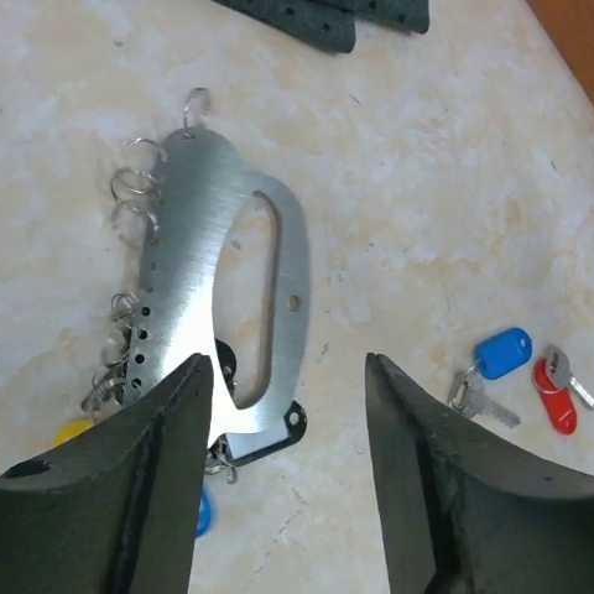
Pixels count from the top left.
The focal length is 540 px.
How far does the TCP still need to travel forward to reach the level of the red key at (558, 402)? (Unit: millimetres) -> ~80 mm
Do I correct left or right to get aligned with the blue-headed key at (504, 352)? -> Right
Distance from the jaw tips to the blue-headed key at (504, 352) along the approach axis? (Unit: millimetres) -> ~95 mm
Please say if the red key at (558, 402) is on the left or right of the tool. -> Right
